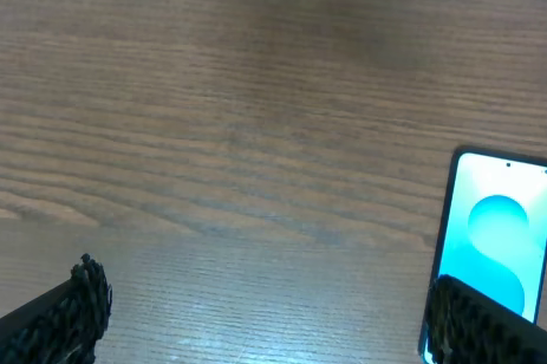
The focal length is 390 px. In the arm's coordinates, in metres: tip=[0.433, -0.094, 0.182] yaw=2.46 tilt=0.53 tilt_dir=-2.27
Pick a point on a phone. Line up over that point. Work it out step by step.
Phone: at (502, 190)
Where the gripper would land: (263, 227)
Gap right in the image ≈ 0.173 m
Gap up in the image ≈ 0.028 m
Image right, in the arm's axes = (cos(yaw), sin(yaw)) = (cos(2.46), sin(2.46)) = (-0.777, 0.630)
Image up, in the arm's axes = (-sin(yaw), cos(yaw)) = (-0.630, -0.777)
Move = gap right × image right + gap up × image up = 0.173 × (-0.777, 0.630) + 0.028 × (-0.630, -0.777) = (-0.152, 0.087) m
New position = tip + move = (0.433, -0.094) + (-0.152, 0.087) = (0.281, -0.007) m
Length of the move = √((-0.152)² + 0.087²) = 0.175 m
Already lined up (within 0.02 m)? 0.175 ≥ 0.02, so no
